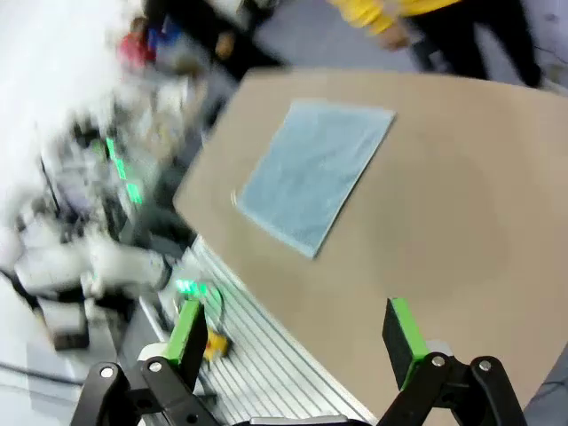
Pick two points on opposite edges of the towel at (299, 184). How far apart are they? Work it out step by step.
Physical size ~ 34.7 cm
Edges: (271, 234), (346, 105)
Size in pixels = sqrt((346 - 271)**2 + (234 - 105)**2) = 149 px
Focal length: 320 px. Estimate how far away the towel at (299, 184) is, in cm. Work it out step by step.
Distance = focal length * physical size / size in pixels = 320 * 34.7 / 149 = 74.5 cm
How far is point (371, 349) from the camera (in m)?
0.471
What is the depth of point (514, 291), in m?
0.355
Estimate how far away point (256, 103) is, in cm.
100.4
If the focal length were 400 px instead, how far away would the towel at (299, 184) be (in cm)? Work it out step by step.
Distance = focal length * physical size / size in pixels = 400 * 34.7 / 149 = 93.2 cm
